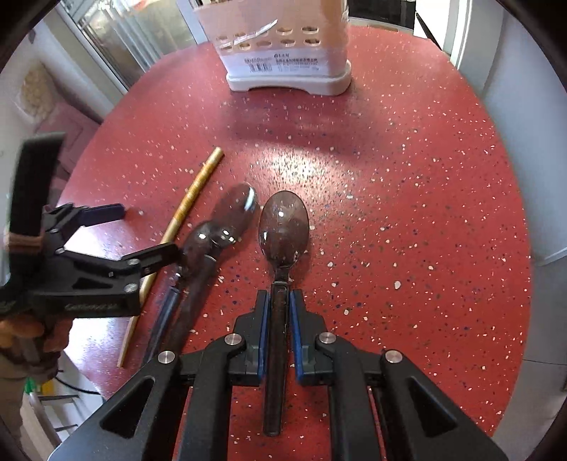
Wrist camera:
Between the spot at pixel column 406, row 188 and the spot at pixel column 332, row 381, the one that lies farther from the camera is the spot at pixel column 406, row 188.
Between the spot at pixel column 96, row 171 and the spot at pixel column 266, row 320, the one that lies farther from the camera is the spot at pixel column 96, row 171.
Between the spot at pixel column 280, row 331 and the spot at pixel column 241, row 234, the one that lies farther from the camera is the spot at pixel column 241, row 234.
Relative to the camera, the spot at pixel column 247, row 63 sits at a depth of 18.2 cm.
